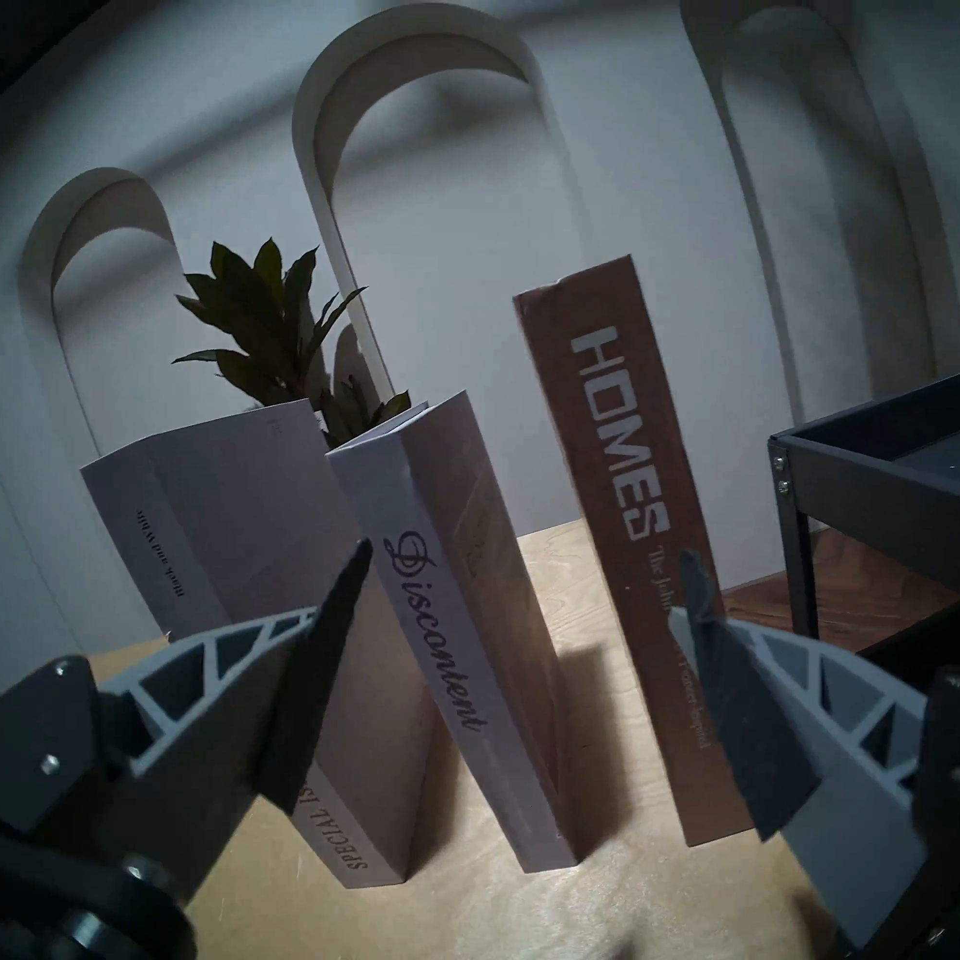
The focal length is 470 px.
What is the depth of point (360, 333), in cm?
150.8
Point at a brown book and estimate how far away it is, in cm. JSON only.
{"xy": [587, 328], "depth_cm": 14.8}
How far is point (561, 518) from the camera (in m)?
1.80
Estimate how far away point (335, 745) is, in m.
0.23
